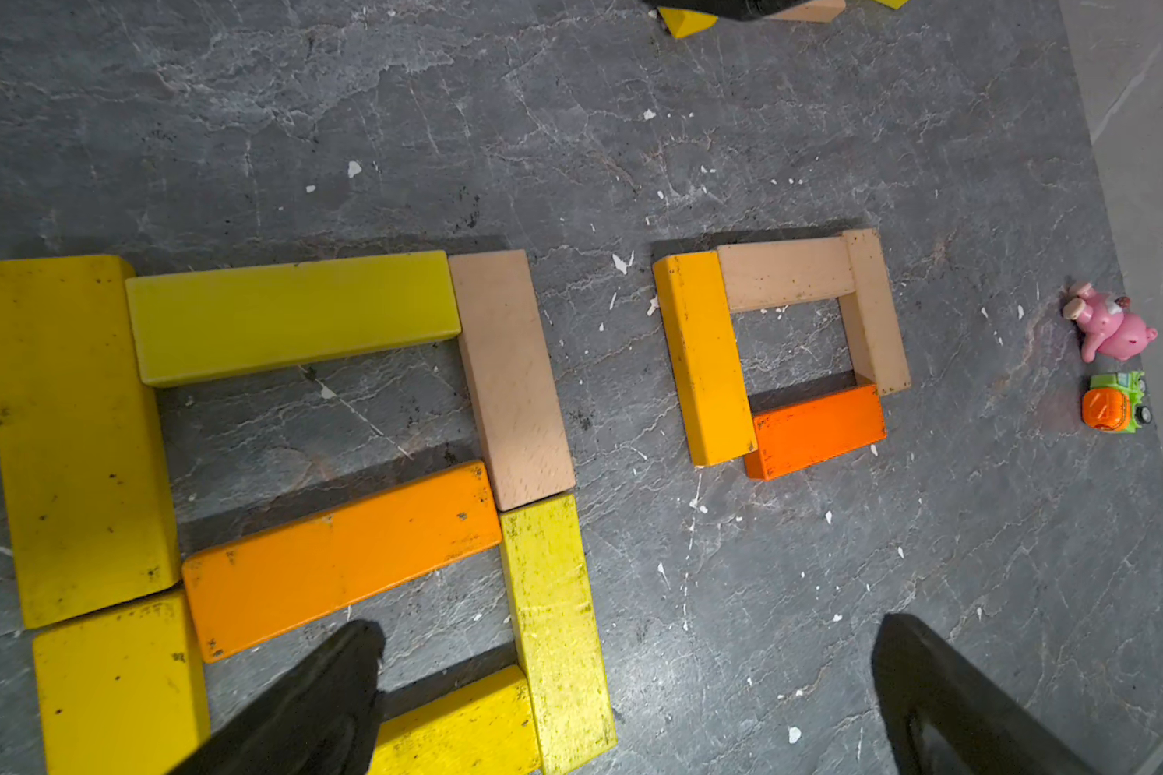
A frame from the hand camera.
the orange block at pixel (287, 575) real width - 28 mm
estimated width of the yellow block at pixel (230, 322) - 30 mm
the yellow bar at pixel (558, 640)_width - 30 mm
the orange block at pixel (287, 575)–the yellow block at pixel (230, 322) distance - 74 mm
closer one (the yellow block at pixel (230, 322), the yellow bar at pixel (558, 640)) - the yellow block
